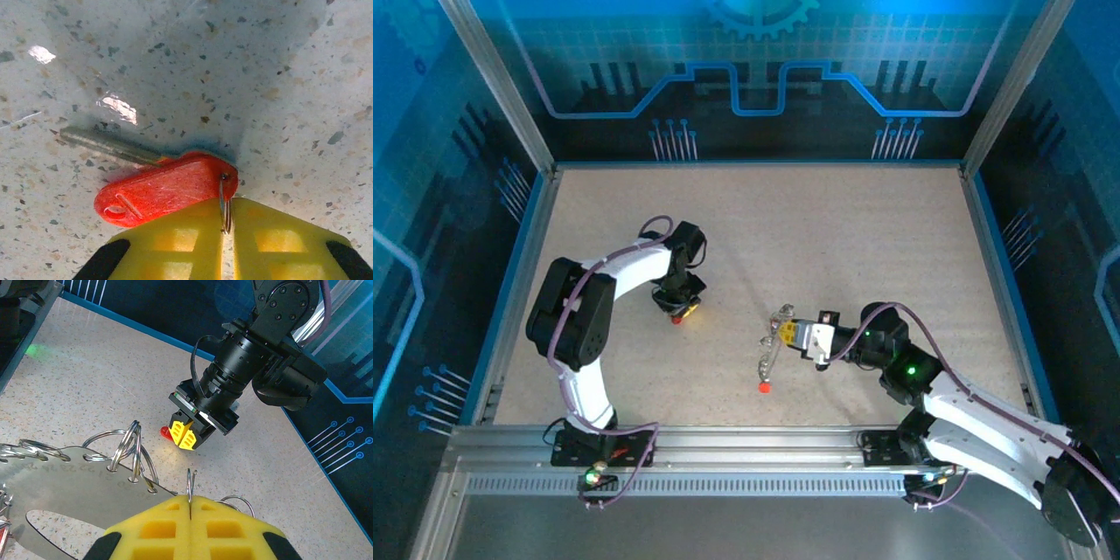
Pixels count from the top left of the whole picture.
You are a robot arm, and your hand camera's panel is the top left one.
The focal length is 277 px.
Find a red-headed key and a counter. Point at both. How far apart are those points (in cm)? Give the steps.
Red-headed key: at (163, 190), depth ≈ 8.7 cm
Counter: at (316, 46), depth ≈ 7.2 cm
Difference in the image plane ≈ 6.0 cm
Depth difference = 8.7 - 7.2 = 1.5 cm
Distance = sqrt(difference in the image plane^2 + depth difference^2) = sqrt(6.0^2 + 1.5^2) = 6.2 cm
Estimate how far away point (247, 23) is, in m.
0.068
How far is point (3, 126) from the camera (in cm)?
7.9
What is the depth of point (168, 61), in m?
0.072
